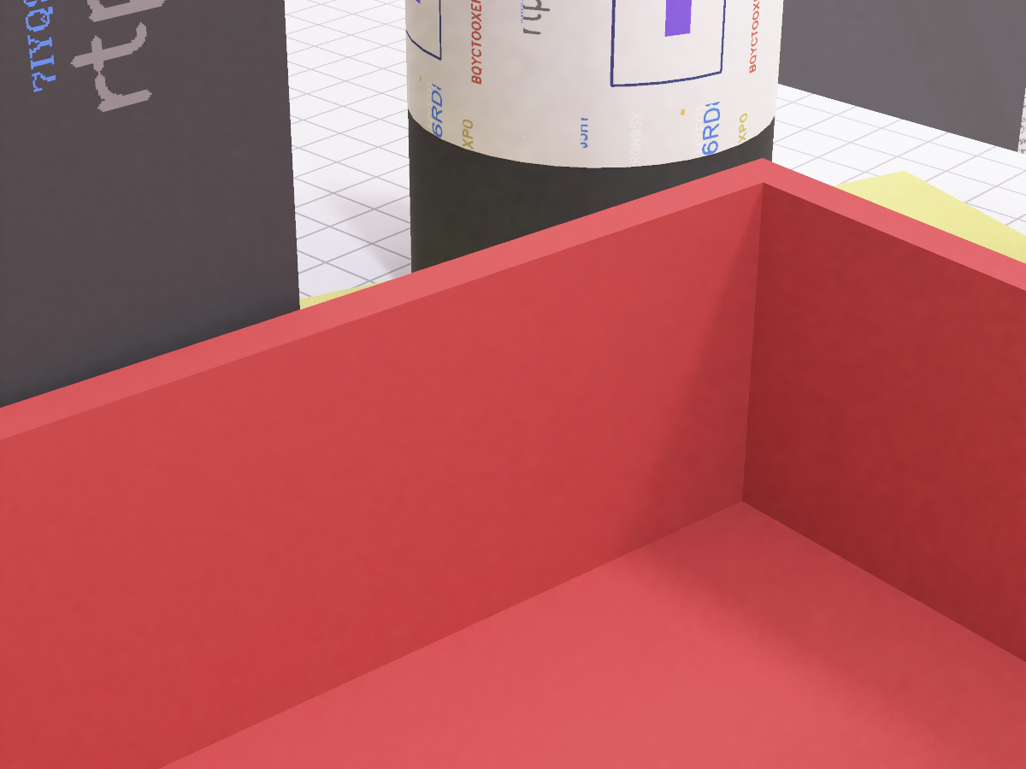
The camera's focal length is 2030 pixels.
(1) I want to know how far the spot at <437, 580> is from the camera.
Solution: 30.7 centimetres
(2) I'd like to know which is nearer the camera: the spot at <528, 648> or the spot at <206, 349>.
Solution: the spot at <206, 349>
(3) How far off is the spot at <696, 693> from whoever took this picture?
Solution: 30.0 centimetres
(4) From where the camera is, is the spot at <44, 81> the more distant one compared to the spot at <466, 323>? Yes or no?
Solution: no
